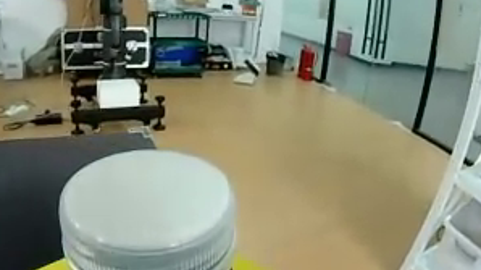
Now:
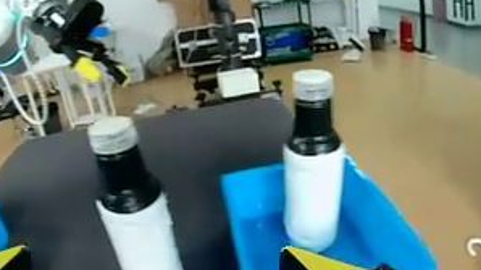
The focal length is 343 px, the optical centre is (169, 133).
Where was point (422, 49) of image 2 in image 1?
[321, 80]
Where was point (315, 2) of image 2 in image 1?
[216, 19]
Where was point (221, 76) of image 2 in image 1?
[101, 85]
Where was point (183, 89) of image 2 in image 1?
[60, 93]
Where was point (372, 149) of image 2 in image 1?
[260, 184]
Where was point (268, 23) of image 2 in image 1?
[162, 34]
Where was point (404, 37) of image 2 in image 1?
[303, 66]
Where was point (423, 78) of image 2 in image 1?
[321, 110]
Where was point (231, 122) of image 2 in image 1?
[73, 169]
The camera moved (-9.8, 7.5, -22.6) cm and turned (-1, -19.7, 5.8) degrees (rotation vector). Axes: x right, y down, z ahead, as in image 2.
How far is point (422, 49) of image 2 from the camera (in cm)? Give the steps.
In image 1: (321, 80)
Lens distortion: too large to triangulate
Depth ≈ 337.7 cm
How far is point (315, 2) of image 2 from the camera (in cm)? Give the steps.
In image 1: (216, 19)
Lens distortion: too large to triangulate
Depth ≈ 414.4 cm
